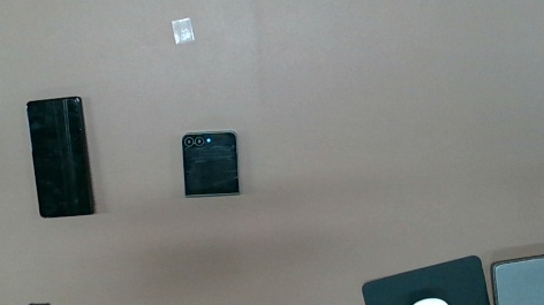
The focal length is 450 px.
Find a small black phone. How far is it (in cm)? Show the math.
Location: (65, 193)
Edges: (53, 99), (67, 216)
Span in pixels = √((67 - 53)² + (216 - 99)²) = 118 px
Real span ≈ 15.5 cm
Distance from the camera = focal length × real span / span in pixels = 450 × 15.5 / 118 = 59.1 cm
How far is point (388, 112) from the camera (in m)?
0.574
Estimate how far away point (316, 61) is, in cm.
57.0
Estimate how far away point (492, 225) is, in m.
0.586
